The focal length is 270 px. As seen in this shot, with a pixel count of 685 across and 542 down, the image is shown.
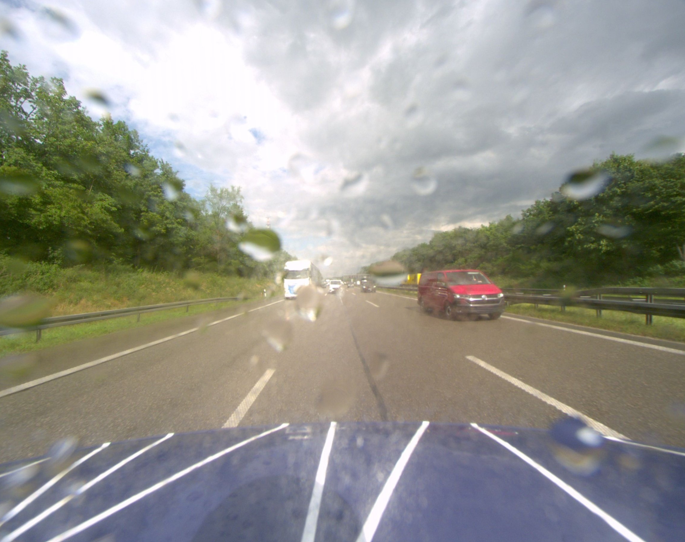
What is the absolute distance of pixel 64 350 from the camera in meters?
7.59

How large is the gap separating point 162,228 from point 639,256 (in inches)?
2128

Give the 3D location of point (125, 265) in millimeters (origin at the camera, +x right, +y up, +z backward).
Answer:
(-15427, 330, -18838)

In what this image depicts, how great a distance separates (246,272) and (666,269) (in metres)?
56.6

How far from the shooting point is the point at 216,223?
1470 inches

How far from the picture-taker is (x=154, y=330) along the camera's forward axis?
10456mm

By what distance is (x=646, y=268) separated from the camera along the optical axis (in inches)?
1204

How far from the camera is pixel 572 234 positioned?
37030 millimetres

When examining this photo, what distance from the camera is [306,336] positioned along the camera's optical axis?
8.50 metres

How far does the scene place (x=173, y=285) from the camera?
2035cm

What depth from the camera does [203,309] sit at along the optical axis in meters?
18.5

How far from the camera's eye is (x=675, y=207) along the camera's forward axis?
1105 inches

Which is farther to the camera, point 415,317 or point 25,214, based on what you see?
point 25,214

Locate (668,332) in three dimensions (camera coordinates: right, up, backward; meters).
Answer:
(8.11, -1.56, -6.98)

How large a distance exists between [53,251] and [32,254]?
0.89 meters

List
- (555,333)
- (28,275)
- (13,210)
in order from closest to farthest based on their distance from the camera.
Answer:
1. (555,333)
2. (28,275)
3. (13,210)

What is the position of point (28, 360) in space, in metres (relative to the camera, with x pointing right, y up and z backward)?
(-7.82, -2.23, -6.40)

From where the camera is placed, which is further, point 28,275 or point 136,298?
point 136,298

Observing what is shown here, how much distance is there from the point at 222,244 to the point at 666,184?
50.3m

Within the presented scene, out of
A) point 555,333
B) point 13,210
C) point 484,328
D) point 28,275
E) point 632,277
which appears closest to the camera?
point 555,333

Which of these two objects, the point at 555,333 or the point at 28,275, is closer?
the point at 555,333

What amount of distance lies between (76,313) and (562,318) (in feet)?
64.4

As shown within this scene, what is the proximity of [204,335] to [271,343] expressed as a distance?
3052 millimetres
